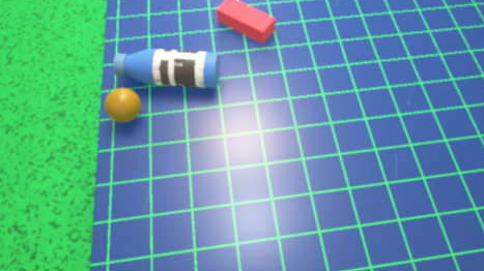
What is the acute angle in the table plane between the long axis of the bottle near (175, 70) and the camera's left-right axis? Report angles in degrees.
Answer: 5 deg
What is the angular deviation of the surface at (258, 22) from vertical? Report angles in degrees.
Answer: 89 deg
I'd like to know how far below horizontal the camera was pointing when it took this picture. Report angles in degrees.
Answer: 59 deg
